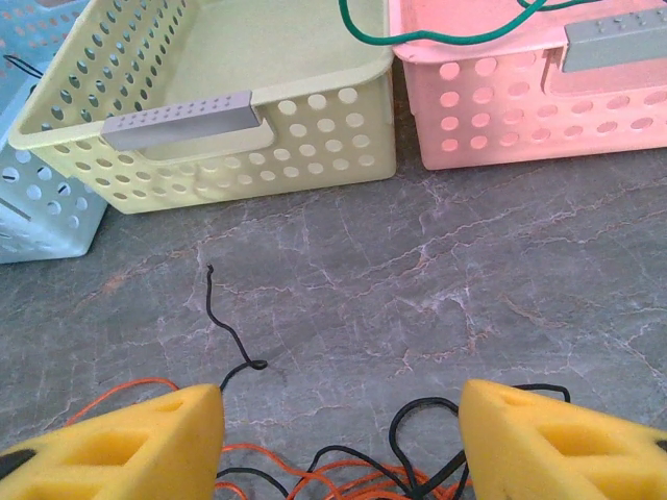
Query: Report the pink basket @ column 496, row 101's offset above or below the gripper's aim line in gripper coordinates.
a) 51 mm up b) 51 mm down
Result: a
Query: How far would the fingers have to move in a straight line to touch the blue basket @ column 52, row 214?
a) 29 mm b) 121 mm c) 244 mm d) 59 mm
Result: c
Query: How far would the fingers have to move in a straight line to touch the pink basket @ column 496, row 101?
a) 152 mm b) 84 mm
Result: a
